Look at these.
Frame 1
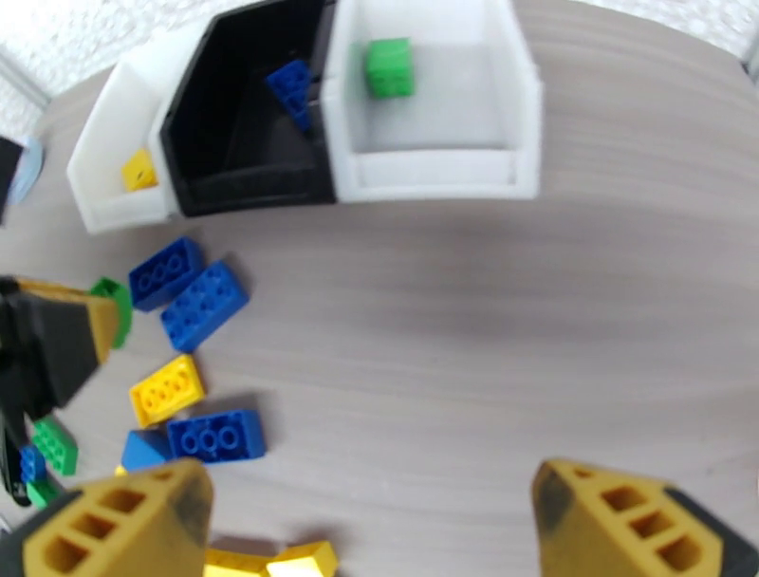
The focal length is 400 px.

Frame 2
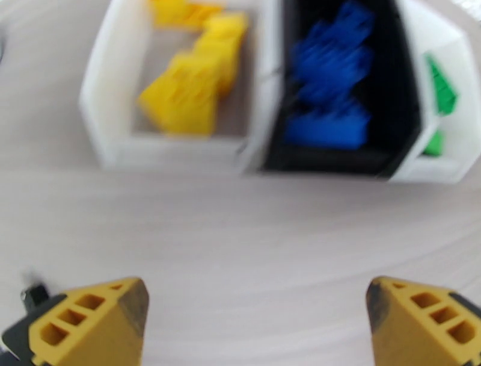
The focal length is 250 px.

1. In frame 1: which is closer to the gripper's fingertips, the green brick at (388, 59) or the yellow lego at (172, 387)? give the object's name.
yellow lego
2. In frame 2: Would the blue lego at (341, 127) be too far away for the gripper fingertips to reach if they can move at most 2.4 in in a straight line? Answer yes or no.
yes
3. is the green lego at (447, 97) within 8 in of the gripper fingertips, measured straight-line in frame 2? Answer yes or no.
no
